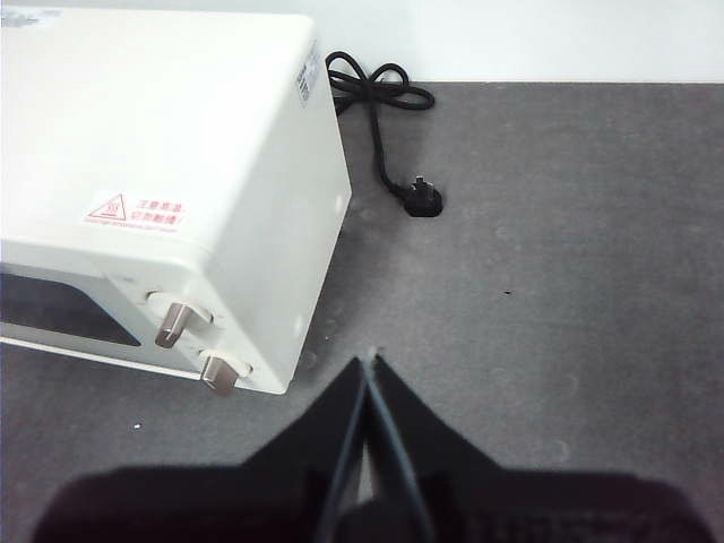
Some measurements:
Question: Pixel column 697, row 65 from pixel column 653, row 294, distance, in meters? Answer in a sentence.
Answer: The distance of pixel column 697, row 65 from pixel column 653, row 294 is about 0.289 meters.

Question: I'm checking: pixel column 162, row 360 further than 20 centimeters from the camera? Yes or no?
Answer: yes

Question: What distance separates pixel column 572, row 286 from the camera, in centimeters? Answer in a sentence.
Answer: Along the camera's viewing axis, pixel column 572, row 286 is 43.8 centimeters out.

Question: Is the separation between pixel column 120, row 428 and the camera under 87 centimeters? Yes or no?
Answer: yes

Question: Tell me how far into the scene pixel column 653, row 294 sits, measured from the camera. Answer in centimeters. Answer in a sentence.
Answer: From the lens, pixel column 653, row 294 is about 42.6 centimeters away.

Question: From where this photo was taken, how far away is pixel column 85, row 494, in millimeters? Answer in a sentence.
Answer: The camera is separated from pixel column 85, row 494 by 53 millimeters.

